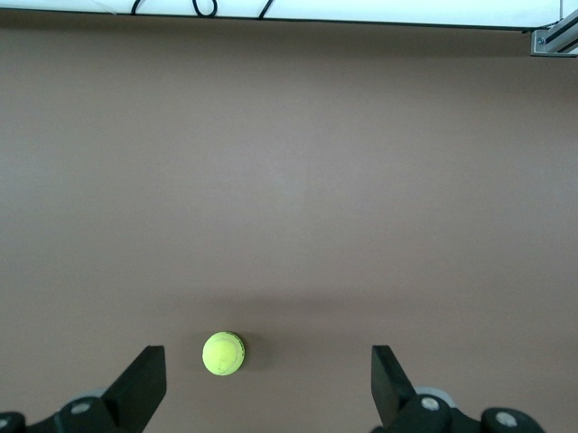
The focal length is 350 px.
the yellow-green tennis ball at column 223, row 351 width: 6.5cm
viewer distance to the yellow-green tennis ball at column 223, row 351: 54.7cm
